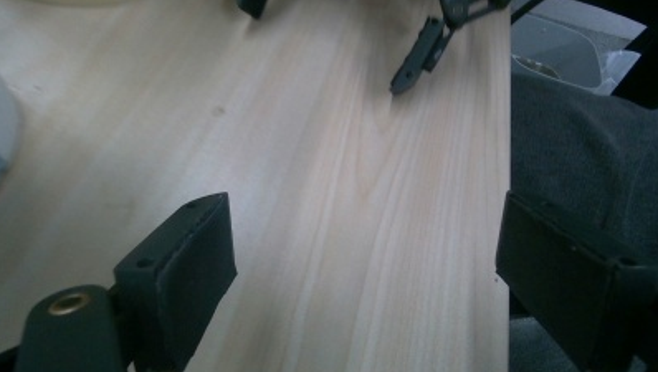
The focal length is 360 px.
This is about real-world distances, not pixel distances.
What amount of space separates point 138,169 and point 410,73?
0.450ft

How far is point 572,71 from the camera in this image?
823 millimetres

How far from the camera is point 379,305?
0.475 feet

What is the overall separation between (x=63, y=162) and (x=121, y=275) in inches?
4.80

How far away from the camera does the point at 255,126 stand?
0.582 feet

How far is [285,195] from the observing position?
0.16 meters

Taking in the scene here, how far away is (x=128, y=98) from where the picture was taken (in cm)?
17.4

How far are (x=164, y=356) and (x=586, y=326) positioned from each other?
80 mm

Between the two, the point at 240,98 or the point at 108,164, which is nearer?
the point at 108,164

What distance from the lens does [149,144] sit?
0.538ft

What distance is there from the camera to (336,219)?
160 mm

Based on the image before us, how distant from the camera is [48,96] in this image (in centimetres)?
16.8

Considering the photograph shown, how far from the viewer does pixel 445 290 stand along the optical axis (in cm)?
15.2

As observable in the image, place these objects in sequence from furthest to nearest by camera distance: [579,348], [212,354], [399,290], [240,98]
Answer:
1. [240,98]
2. [399,290]
3. [212,354]
4. [579,348]

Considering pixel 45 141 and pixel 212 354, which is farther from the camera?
pixel 45 141

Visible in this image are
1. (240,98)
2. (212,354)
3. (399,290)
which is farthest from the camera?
(240,98)

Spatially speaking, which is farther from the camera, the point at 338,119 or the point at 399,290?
the point at 338,119

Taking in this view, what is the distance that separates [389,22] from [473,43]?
0.06 m

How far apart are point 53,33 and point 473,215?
0.762ft

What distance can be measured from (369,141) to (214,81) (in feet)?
0.28

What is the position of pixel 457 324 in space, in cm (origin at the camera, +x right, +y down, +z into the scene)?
(5.3, 5.7, 14.5)

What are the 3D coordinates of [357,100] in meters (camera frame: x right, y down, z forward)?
(0.016, -0.047, 0.195)

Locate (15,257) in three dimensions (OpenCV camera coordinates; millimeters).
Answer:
(-117, 27, 133)
